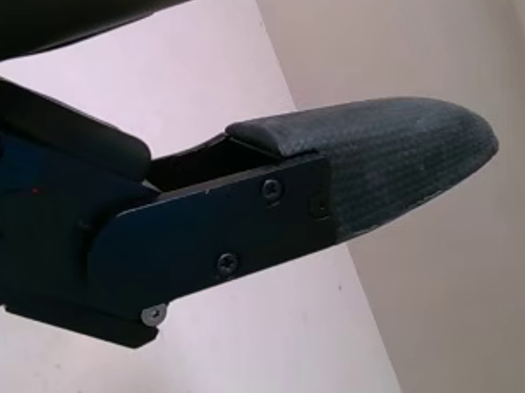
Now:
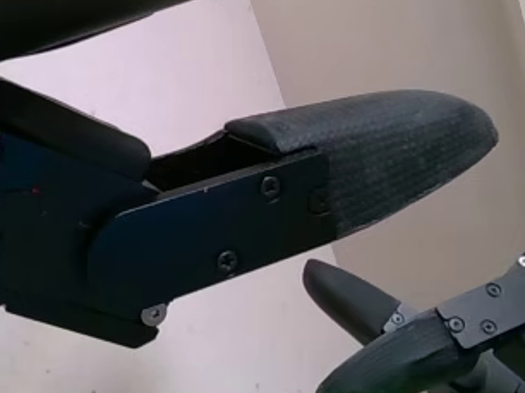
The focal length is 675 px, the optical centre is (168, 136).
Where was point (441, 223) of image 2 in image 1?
[461, 229]
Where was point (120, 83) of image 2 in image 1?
[138, 106]
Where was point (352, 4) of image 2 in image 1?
[363, 15]
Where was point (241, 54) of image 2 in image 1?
[254, 68]
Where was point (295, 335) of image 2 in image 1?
[319, 346]
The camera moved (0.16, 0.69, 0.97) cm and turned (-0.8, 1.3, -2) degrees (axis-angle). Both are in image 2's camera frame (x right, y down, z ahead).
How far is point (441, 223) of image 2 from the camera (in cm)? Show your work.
Match in image 1: (461, 229)
Lens distortion: small
With the camera's turn undone = (461, 229) rotated by (0.8, -1.3, 2) degrees = (439, 228)
Parallax in y = 228 − 223 = 5 px, too small to triangulate
Estimated depth ≈ 71.2 cm
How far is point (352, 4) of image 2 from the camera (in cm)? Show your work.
Match in image 1: (363, 15)
Lens distortion: small
With the camera's turn undone = (363, 15) rotated by (0.8, -1.3, 2) degrees = (351, 13)
Parallax in y = 13 − 4 = 9 px, too small to triangulate
Estimated depth ≈ 67.5 cm
